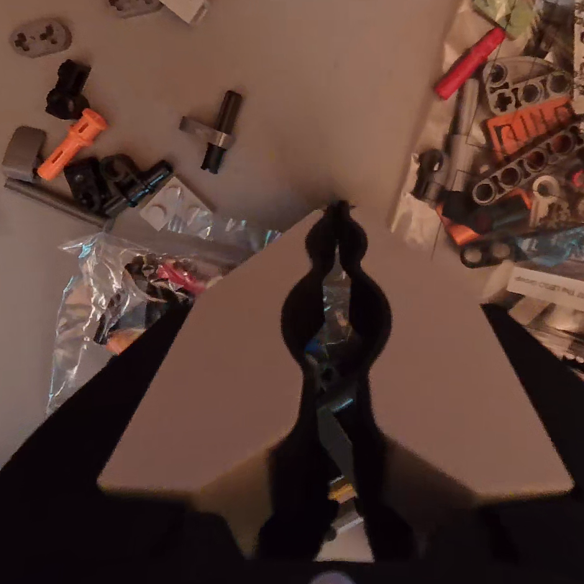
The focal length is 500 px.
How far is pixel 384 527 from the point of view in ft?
0.52

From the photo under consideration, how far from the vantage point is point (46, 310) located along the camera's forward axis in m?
0.17

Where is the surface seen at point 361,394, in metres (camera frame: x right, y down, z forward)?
(0.011, 0.015, 0.077)

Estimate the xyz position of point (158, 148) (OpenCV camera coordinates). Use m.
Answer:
(-0.039, -0.044, 0.151)

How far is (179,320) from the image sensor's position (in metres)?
0.09

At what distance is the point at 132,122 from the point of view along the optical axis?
149mm

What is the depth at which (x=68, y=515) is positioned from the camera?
6.6 cm

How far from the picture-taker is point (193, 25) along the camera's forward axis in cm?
14.0

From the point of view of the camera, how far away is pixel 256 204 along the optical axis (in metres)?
0.15

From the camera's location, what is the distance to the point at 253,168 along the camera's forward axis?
0.496ft

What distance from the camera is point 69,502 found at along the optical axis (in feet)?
0.22
